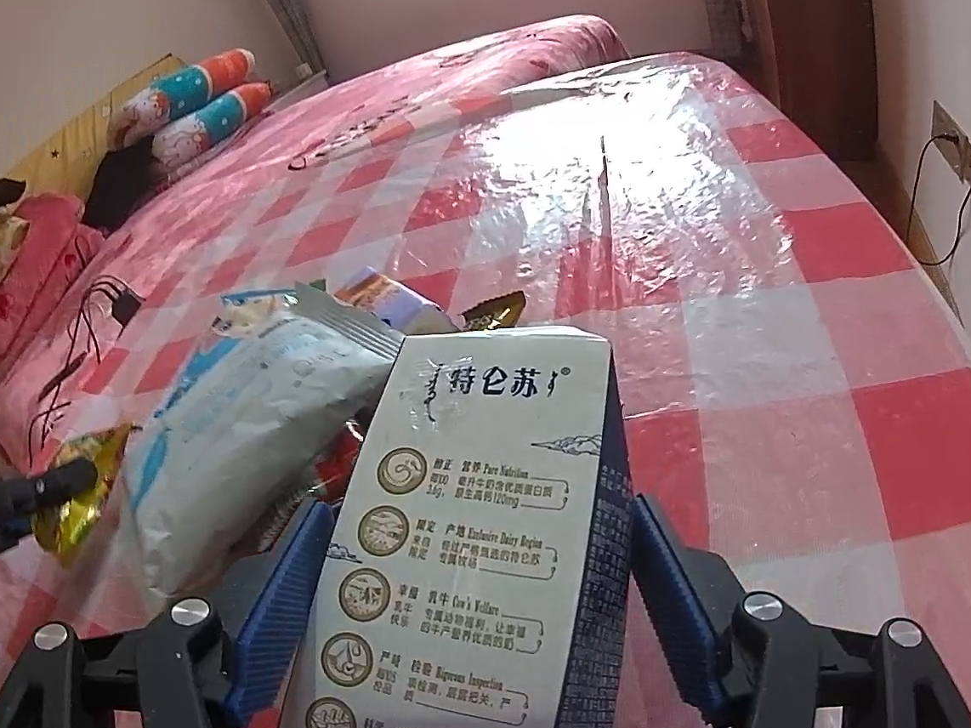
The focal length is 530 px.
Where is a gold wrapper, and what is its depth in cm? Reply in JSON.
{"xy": [491, 310], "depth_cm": 22.5}
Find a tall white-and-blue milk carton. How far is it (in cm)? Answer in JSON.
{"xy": [471, 573], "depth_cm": 9.1}
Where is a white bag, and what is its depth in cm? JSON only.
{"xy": [257, 440], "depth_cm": 15.9}
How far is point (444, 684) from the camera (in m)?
0.081
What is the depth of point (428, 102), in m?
0.956
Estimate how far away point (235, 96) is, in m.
1.917
